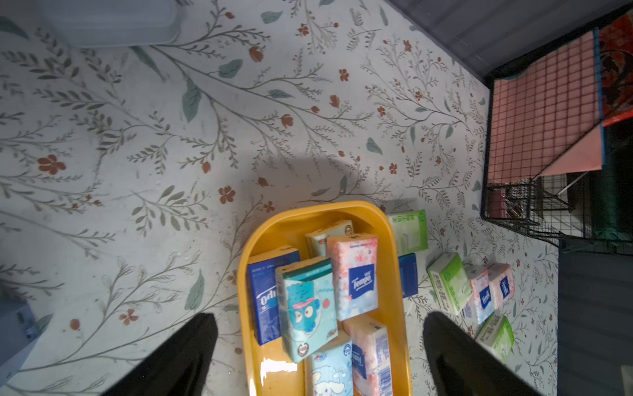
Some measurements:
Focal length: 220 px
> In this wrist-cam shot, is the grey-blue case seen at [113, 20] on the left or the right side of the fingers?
My answer: left.
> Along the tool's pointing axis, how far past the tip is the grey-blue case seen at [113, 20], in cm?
Close to 14.4 centimeters.
